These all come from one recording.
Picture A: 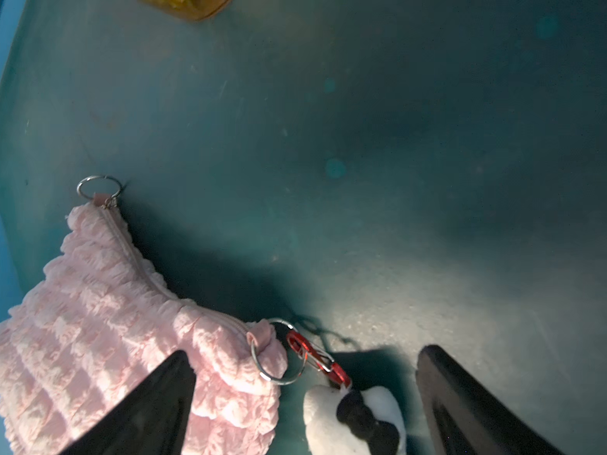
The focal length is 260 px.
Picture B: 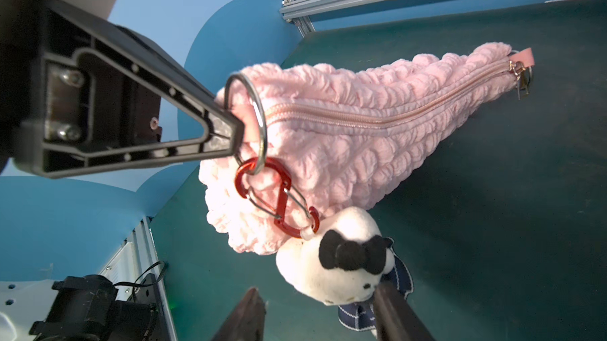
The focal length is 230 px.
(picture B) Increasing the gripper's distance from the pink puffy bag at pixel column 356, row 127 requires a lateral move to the left.
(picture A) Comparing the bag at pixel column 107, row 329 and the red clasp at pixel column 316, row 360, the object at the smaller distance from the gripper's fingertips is the red clasp.
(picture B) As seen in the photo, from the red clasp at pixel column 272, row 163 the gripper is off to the right.
